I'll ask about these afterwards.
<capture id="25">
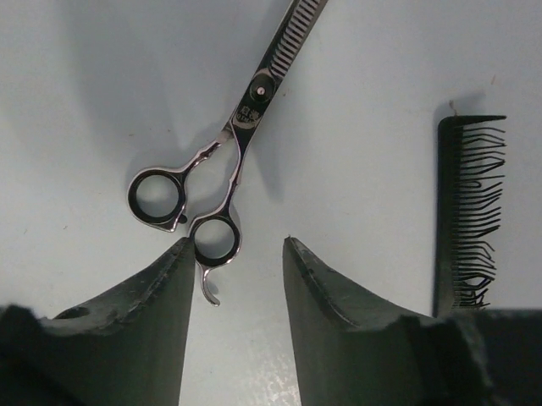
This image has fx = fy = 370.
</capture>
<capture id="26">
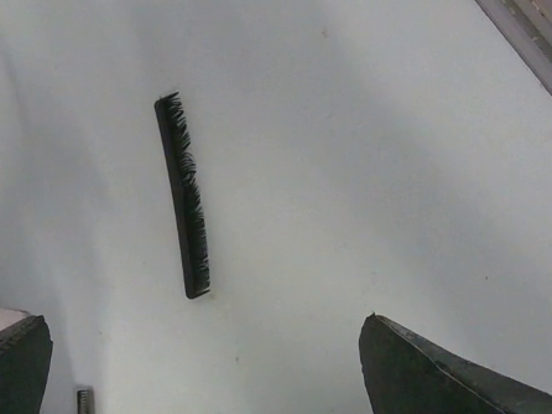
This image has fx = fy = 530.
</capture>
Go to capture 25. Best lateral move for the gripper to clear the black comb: left.
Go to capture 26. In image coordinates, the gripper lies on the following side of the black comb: right.
